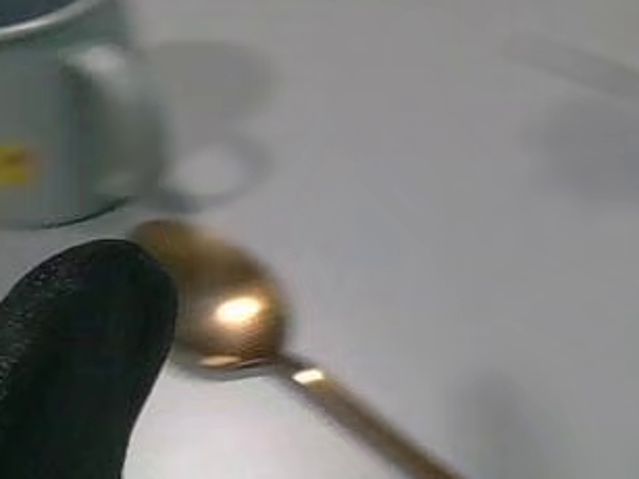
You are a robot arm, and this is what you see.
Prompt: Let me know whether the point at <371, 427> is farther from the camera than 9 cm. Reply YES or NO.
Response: YES

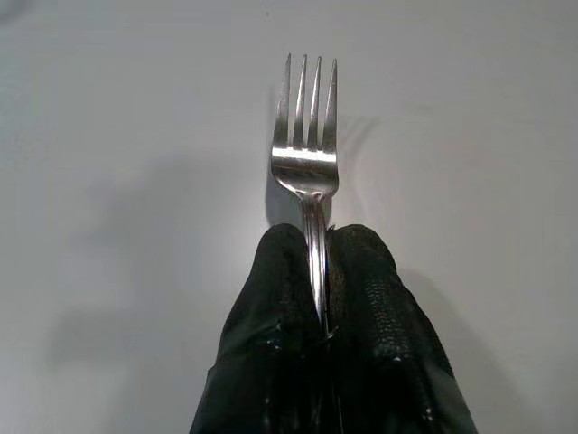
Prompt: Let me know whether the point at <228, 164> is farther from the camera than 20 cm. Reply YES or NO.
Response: NO

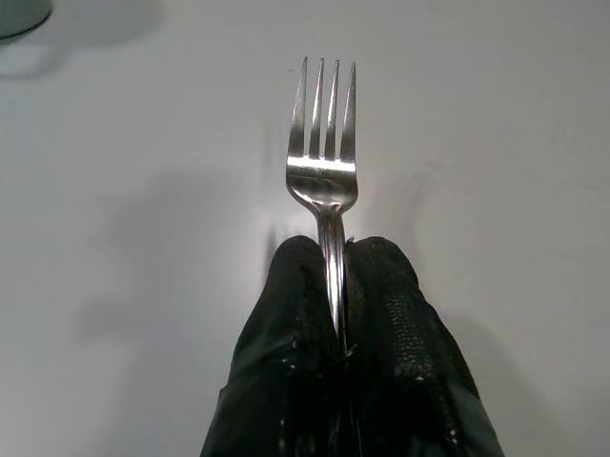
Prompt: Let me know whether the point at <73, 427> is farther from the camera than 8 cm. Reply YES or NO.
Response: YES

